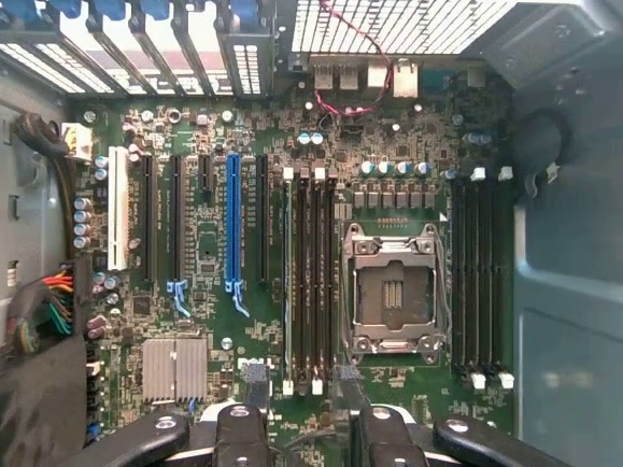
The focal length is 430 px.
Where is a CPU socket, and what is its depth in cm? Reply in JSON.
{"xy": [392, 284], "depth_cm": 31.0}
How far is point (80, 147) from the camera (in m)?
0.290
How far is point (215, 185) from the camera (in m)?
0.310
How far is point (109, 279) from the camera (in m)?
0.299
